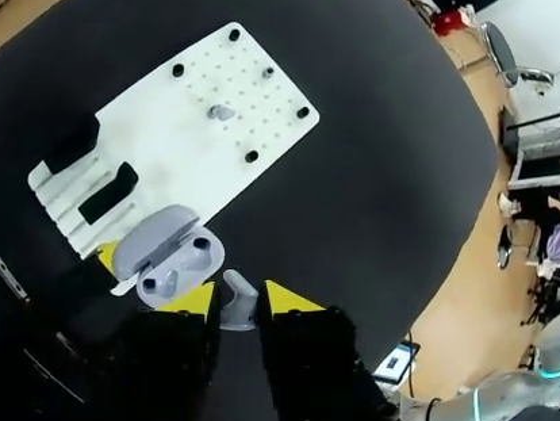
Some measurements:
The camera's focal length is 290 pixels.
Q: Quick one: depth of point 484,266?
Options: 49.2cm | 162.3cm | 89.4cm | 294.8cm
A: 162.3cm
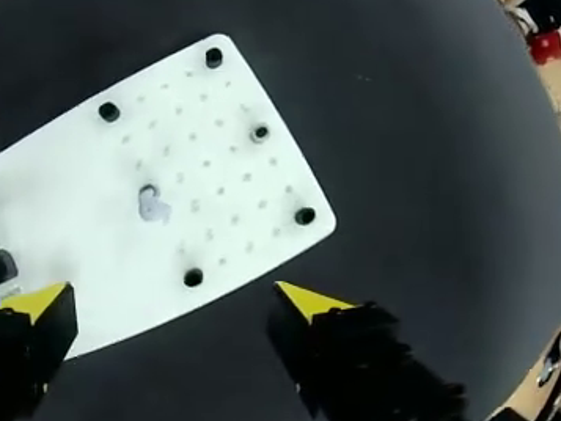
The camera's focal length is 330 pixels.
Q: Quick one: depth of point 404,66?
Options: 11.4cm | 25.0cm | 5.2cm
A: 25.0cm
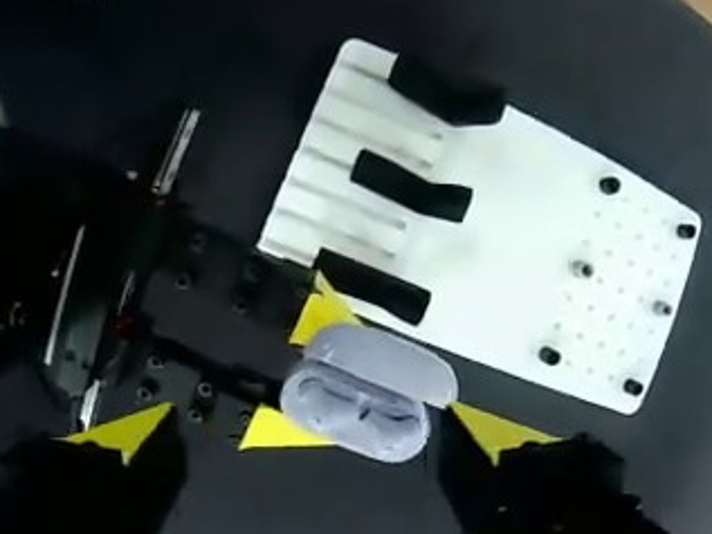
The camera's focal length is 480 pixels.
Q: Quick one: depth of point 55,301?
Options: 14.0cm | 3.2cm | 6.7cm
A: 14.0cm
